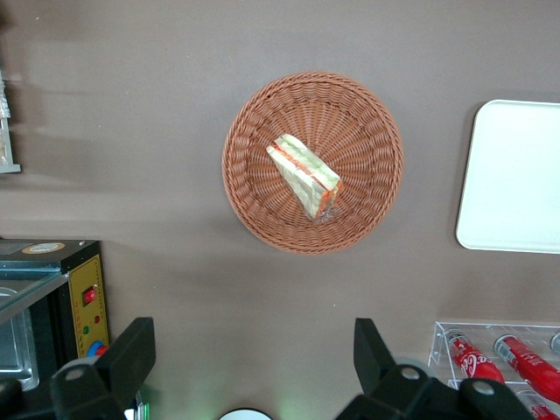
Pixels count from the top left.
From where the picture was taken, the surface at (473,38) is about 0.556 m away.
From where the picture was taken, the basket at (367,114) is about 0.551 m away.
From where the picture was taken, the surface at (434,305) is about 0.658 m away.
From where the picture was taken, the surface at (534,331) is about 0.666 m away.
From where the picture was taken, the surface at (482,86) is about 0.572 m away.
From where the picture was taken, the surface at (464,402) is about 0.094 m away.
